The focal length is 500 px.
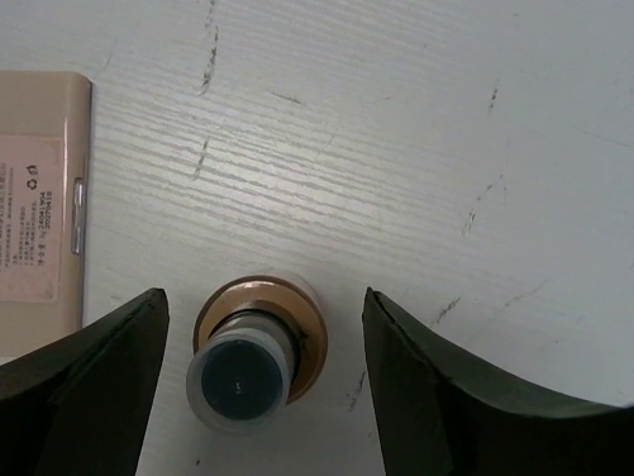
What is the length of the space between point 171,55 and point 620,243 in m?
0.179

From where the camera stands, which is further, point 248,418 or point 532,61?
point 532,61

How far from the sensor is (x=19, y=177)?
0.565 ft

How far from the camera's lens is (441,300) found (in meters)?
0.183

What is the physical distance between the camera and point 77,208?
0.576 feet

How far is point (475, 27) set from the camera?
187mm

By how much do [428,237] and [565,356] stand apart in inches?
2.58

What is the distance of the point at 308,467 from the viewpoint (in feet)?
0.591

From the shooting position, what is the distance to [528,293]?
184mm

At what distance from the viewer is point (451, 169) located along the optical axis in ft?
0.607

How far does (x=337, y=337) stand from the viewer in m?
0.182

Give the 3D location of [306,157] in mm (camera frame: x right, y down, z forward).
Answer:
(-4, -30, 184)

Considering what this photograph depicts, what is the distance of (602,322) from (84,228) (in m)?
0.193

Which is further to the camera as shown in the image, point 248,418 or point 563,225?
point 563,225

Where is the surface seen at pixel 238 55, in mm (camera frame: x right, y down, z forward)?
(-29, -68, 185)

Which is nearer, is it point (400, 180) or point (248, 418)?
point (248, 418)

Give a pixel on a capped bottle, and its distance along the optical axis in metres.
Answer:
(258, 355), 0.090 metres

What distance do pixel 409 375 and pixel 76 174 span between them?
14.0cm
